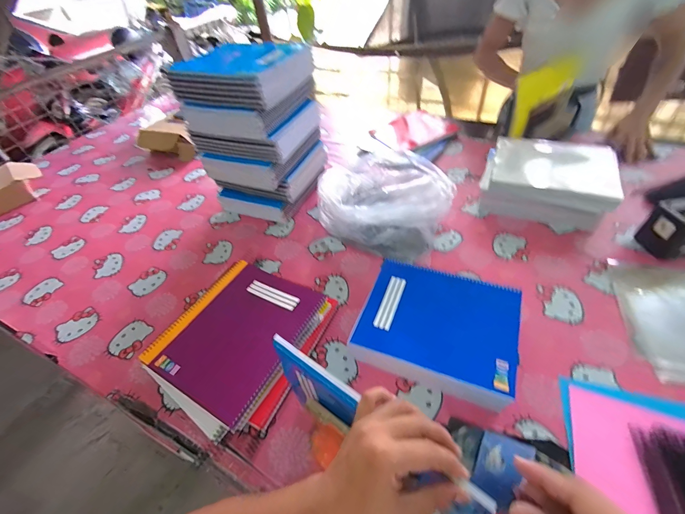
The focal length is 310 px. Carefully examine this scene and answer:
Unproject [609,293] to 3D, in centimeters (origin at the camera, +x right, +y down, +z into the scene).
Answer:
(50.5, 6.9, 58.4)

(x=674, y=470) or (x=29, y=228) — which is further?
(x=29, y=228)

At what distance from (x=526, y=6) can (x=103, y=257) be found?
1491 mm

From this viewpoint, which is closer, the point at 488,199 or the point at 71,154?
the point at 488,199

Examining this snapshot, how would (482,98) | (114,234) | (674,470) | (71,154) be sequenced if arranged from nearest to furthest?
(674,470) → (114,234) → (71,154) → (482,98)

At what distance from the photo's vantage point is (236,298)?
587mm

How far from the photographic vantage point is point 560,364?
0.506 metres

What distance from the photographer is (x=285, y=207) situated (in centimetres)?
80.6

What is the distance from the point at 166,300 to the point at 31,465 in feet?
4.056

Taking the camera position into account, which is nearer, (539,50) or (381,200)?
(381,200)

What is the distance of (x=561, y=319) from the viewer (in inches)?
22.11

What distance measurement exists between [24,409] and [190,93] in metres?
1.541

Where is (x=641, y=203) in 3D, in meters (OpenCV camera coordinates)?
(0.718, -0.127, 0.742)

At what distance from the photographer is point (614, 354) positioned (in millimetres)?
506

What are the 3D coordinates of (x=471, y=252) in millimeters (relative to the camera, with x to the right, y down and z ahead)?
(288, -10, 694)

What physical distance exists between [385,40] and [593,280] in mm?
1681

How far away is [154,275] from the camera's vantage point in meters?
0.734

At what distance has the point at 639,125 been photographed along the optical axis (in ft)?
2.850

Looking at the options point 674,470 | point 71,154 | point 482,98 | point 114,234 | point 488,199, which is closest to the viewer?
point 674,470

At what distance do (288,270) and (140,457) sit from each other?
46.50 inches

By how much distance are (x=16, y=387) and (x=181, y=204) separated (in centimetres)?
115.7

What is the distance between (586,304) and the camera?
0.576 metres

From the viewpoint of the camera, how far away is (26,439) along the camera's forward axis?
127.1 centimetres
